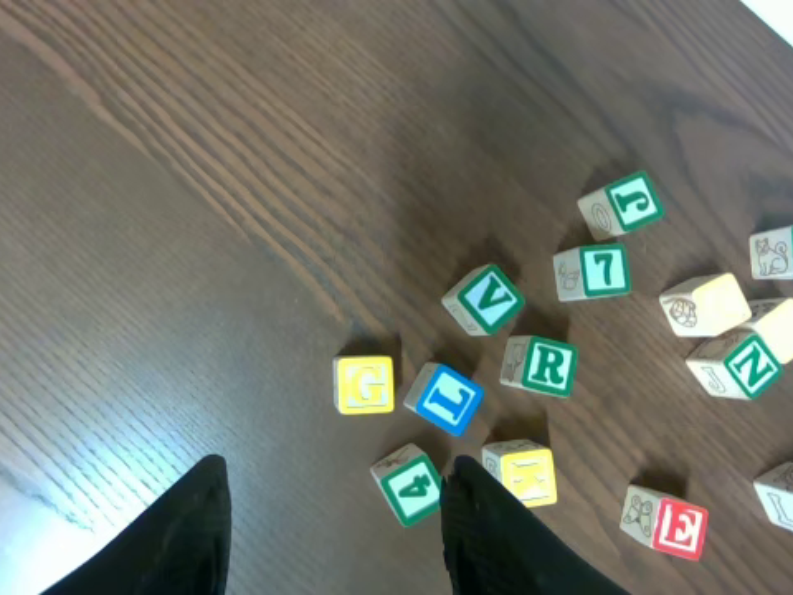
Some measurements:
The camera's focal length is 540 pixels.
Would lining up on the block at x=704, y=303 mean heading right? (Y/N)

Y

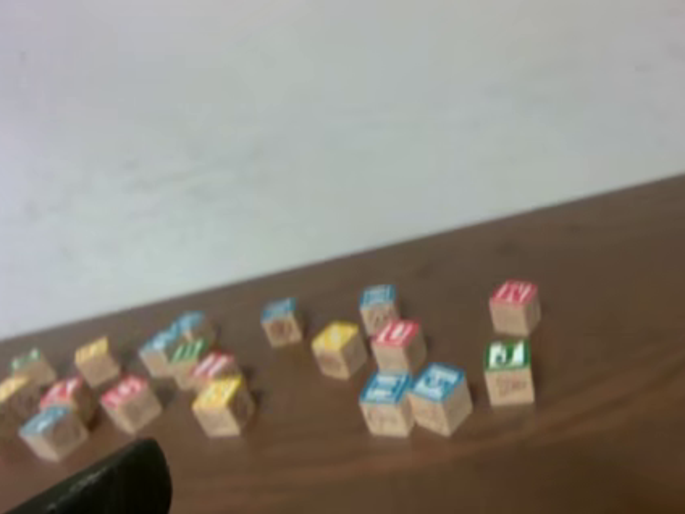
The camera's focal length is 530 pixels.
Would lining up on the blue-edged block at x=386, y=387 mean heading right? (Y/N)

N

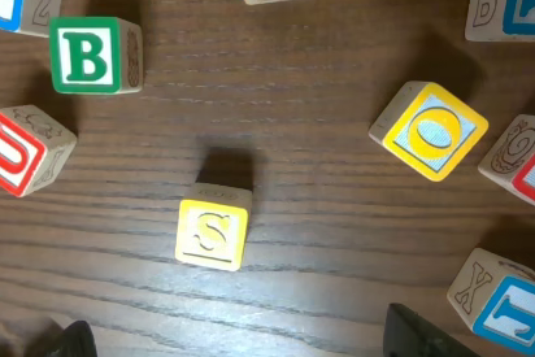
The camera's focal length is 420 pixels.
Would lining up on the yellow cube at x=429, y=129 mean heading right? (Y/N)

Y

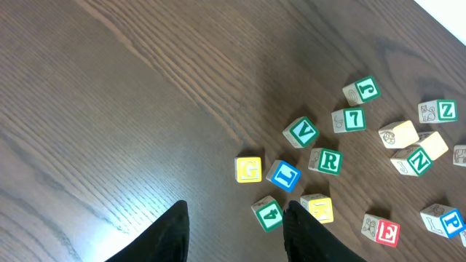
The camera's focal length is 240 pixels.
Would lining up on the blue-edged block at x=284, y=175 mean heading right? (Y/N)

Y

